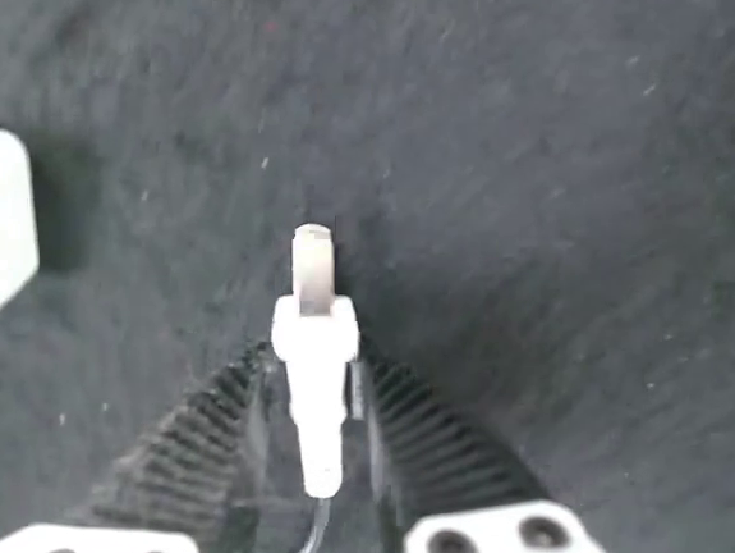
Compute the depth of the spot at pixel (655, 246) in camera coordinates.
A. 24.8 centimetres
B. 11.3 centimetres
B
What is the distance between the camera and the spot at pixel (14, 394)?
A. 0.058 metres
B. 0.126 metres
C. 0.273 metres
B
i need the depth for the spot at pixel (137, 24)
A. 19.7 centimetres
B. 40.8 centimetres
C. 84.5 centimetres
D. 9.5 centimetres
D
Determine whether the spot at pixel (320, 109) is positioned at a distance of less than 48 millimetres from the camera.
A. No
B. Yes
A
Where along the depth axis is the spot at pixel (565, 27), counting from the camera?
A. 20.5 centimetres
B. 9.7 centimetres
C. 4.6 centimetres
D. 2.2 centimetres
B
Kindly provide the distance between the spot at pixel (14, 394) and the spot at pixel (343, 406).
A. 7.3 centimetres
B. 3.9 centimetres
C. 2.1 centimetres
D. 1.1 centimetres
A
